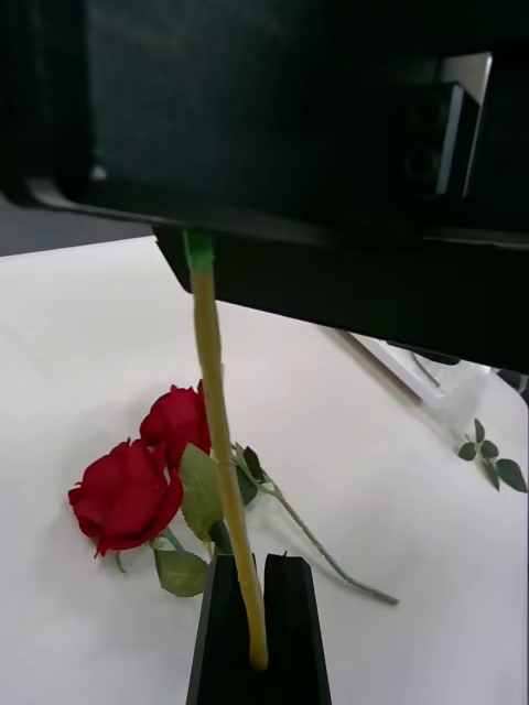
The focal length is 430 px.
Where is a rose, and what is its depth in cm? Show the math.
Location: (129, 496)
Endpoints: (78, 520), (165, 477)
Apparent size = sqrt((165 - 78)**2 + (520 - 477)**2) = 97 px
Real size ~ 7.1 cm
Distance from the camera = focal length * real size / apparent size = 430 * 7.1 / 97 = 31.5 cm
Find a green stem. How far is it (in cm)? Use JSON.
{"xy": [276, 492], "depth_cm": 42.4}
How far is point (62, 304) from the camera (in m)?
0.489
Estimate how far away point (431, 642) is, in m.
0.419
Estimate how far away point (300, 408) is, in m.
0.572
